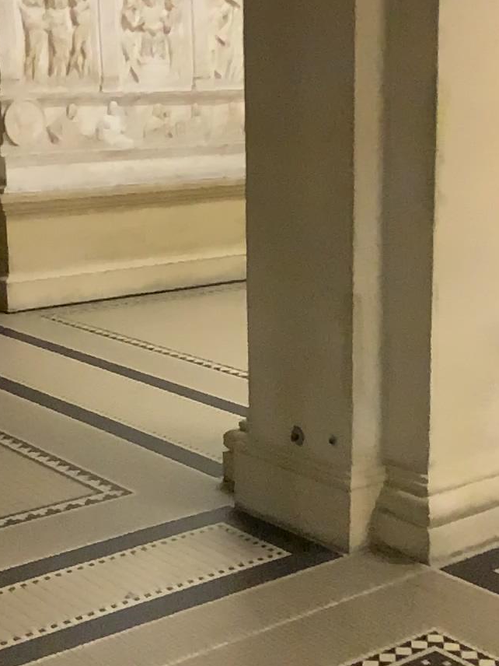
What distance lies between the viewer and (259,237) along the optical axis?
4166 millimetres

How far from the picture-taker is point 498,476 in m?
4.17

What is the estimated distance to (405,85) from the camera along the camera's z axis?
12.5 feet

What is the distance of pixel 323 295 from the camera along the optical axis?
405 cm

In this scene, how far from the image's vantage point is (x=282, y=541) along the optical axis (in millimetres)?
4092

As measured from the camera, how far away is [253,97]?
4.03 metres

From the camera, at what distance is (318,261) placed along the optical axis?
4.04 meters

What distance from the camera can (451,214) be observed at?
3.89m

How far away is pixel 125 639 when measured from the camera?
340 centimetres
